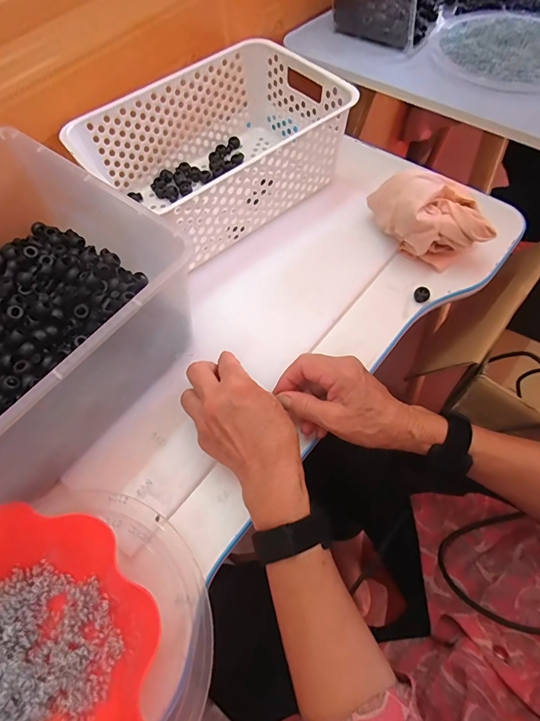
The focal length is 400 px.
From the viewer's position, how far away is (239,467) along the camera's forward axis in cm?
33.1

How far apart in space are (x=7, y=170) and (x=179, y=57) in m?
0.329

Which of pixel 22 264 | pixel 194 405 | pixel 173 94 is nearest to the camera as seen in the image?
pixel 194 405

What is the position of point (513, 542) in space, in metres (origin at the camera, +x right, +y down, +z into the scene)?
(0.256, 0.192, 0.417)

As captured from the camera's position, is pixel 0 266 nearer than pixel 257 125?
Yes

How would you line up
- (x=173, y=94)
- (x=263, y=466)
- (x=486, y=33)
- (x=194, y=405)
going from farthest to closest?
(x=486, y=33) → (x=173, y=94) → (x=194, y=405) → (x=263, y=466)

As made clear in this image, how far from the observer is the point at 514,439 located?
0.353 meters

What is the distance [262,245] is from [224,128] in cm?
22.5

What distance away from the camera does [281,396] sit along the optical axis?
380 millimetres

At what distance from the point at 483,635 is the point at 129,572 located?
30.9cm

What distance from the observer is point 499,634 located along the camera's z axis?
333mm

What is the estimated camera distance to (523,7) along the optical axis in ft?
2.175

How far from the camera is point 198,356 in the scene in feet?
1.417

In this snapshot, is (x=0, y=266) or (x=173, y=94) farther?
(x=173, y=94)

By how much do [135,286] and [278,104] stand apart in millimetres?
371

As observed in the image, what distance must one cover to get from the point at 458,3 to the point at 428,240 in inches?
22.01

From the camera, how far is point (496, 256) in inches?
19.78

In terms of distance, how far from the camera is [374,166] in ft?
1.958

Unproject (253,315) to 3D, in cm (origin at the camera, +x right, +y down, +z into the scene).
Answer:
(-2.0, -5.3, 47.2)

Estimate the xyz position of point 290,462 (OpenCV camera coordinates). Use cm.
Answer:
(1.6, 8.1, 31.5)

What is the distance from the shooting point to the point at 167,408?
1.337 feet

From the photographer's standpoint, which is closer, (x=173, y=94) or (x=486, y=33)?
(x=173, y=94)

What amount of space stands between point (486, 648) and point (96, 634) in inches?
12.48
